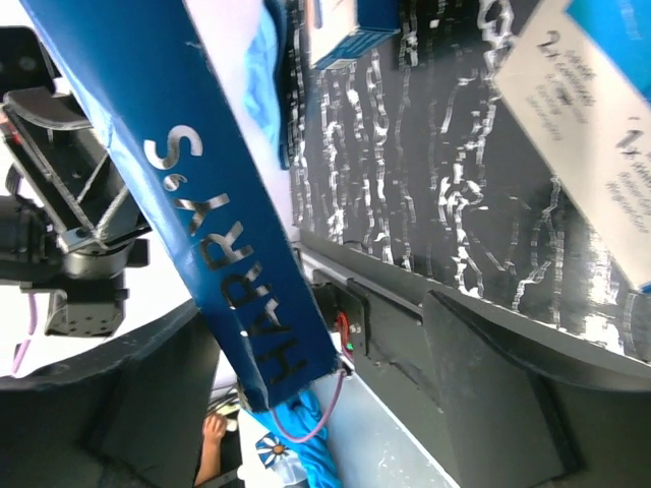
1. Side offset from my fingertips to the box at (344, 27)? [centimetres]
It comes to 1.4 cm right.
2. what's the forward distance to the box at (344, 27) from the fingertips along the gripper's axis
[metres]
About 0.231 m.
